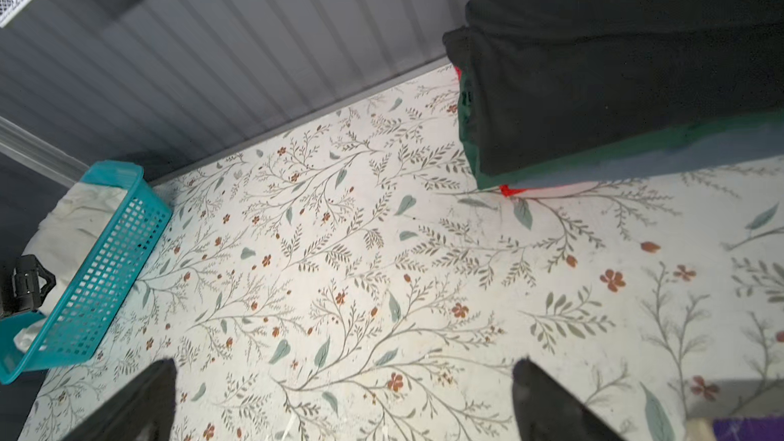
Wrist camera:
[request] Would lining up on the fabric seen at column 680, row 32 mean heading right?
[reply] yes
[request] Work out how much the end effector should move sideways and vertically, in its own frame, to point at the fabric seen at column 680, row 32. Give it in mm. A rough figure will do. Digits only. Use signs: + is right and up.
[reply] 268, 68
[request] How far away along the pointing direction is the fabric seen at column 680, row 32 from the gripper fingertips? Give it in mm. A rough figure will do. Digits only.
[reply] 225
